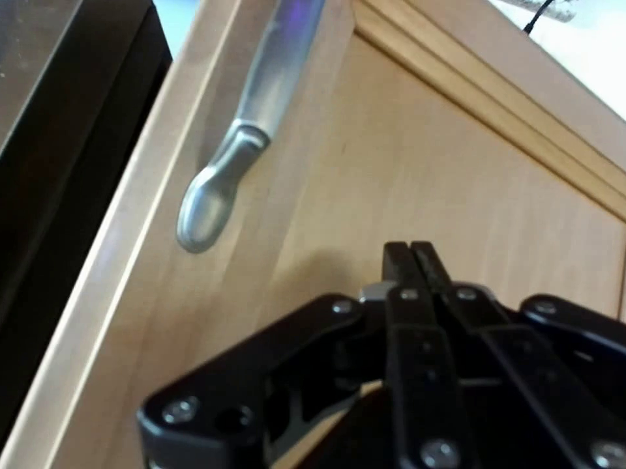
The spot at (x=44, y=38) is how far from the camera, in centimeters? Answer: 20.4
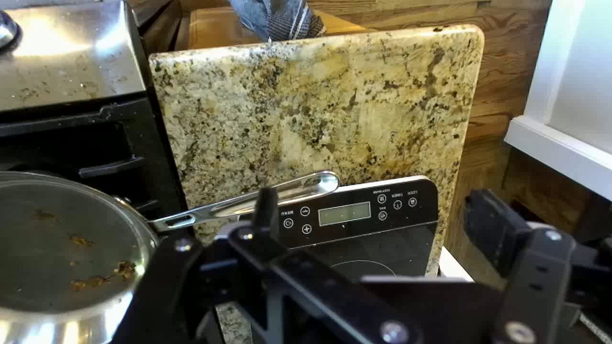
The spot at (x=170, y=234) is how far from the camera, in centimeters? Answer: 45.3
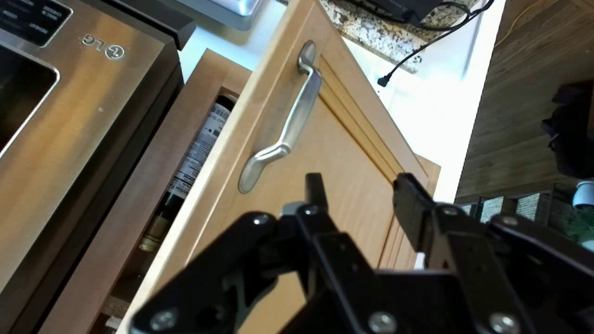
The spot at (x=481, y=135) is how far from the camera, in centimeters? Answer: 294.7
